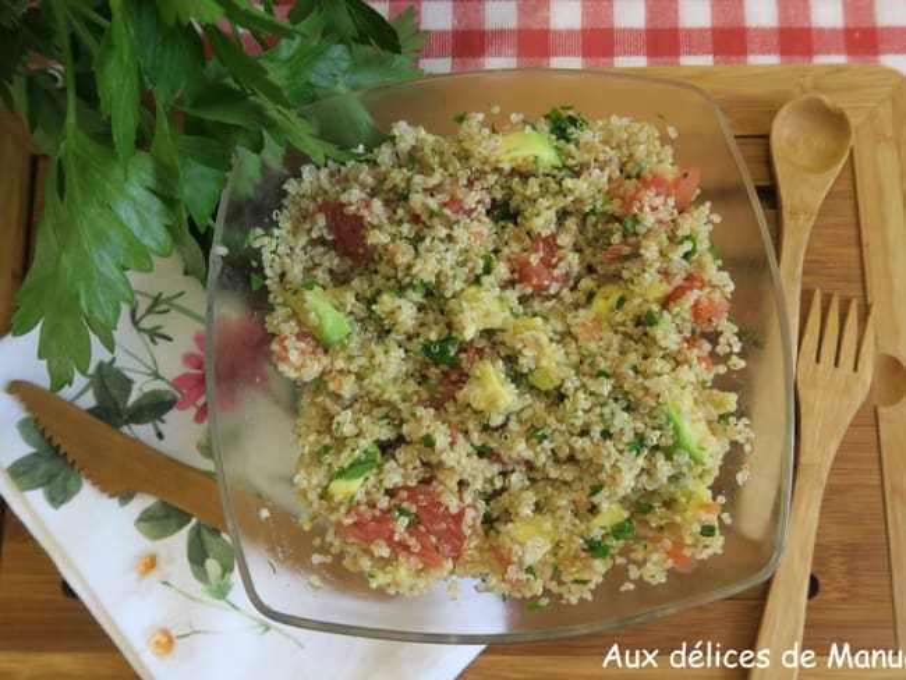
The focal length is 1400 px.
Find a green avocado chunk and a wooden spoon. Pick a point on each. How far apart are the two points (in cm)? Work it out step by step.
Green avocado chunk: at (683, 434), depth ≈ 48.1 cm
Wooden spoon: at (804, 179), depth ≈ 56.0 cm
Gap in the image plane ≈ 11.4 cm
Depth gap = 56.0 − 48.1 = 7.9 cm
Straight-line distance = √(gap in the image plane² + depth gap²) = √(11.4² + 7.9²) = 13.9 cm
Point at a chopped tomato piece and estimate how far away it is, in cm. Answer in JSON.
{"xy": [423, 531], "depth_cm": 48.5}
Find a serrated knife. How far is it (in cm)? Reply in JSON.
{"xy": [119, 456], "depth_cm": 54.1}
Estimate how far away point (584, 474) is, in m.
0.485
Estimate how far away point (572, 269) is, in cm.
50.3
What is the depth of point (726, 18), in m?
0.621
